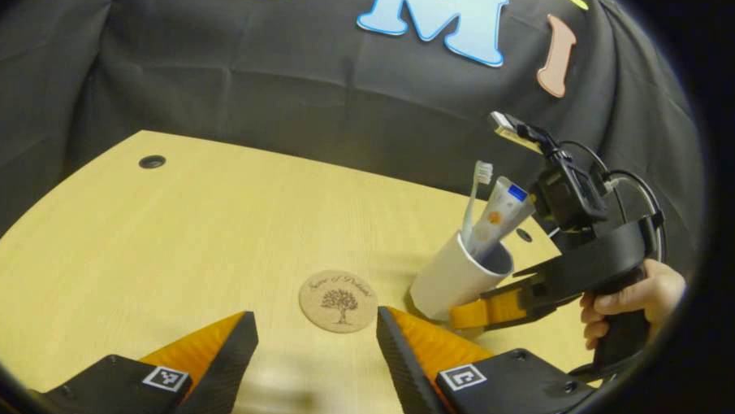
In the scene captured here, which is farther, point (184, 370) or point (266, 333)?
point (266, 333)

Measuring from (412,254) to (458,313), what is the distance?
0.579 feet

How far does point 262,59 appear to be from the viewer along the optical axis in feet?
1.843

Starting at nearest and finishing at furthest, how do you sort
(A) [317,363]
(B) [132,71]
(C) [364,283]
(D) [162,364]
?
1. (D) [162,364]
2. (A) [317,363]
3. (C) [364,283]
4. (B) [132,71]

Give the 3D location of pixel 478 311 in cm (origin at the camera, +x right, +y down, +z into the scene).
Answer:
(12.5, 12.6, 24.0)

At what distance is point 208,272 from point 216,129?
580 millimetres

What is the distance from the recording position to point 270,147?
0.697m

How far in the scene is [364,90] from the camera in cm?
64.9

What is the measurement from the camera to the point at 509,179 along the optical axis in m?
0.815

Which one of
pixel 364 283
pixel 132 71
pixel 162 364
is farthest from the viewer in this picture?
pixel 132 71

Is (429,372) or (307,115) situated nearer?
(429,372)

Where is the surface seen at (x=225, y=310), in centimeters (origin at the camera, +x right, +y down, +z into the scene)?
(-14.8, 13.2, 22.9)

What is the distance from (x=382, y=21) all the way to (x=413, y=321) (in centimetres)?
76.7

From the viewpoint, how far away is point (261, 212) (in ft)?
1.287

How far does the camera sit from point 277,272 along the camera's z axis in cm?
30.4

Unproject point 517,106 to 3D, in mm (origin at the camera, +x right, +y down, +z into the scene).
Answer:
(497, -343, 658)

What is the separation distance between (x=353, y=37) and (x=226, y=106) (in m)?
0.434

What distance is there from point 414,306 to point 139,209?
1.452ft

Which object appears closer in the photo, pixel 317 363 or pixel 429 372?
pixel 429 372

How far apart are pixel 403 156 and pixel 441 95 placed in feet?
0.791

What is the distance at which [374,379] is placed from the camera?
0.717ft

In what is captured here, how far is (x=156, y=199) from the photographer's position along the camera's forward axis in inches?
12.33

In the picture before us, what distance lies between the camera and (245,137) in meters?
0.668
